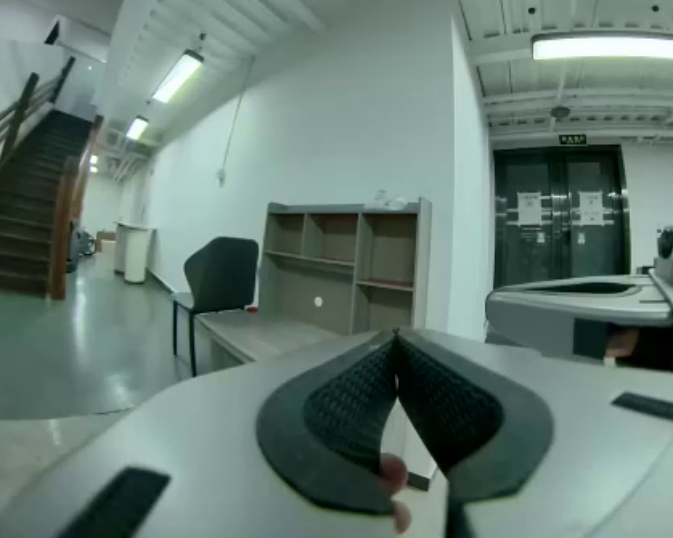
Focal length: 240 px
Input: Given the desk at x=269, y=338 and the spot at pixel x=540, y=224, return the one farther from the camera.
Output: The spot at pixel x=540, y=224.
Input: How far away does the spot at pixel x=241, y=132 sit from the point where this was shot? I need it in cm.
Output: 182.0 centimeters.
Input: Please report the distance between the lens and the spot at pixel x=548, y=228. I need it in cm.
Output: 240.9 centimeters.
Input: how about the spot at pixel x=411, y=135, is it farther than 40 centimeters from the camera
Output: Yes.
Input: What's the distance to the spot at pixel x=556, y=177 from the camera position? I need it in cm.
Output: 224.6 centimeters.
